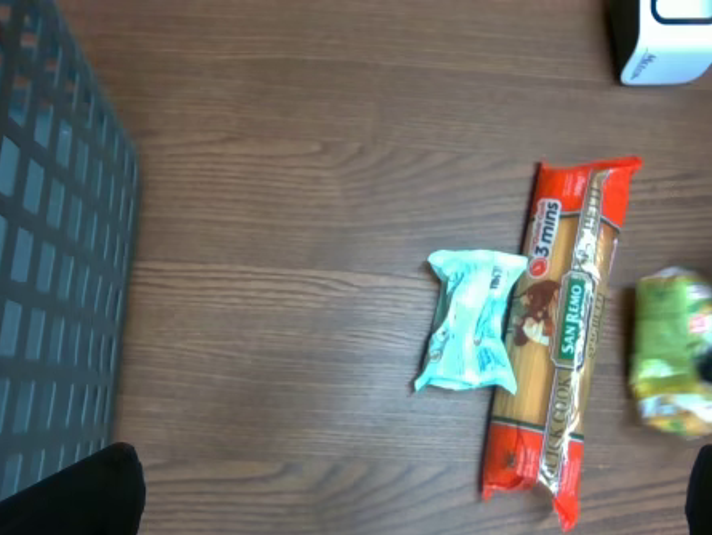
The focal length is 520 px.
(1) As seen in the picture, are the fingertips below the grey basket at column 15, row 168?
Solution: Yes.
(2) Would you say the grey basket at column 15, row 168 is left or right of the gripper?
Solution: My answer: left.
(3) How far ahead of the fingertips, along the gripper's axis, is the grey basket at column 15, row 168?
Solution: About 18.2 centimeters along the axis.
